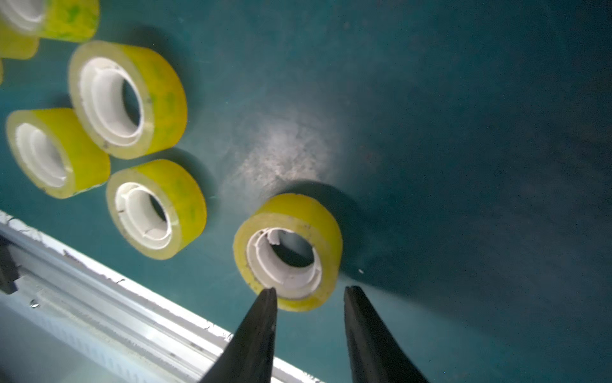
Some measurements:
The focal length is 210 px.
the tape roll at (x=107, y=65) aperture needed - 2.0 inches
the yellowish roll at (x=292, y=213) measured width - 1.8 inches
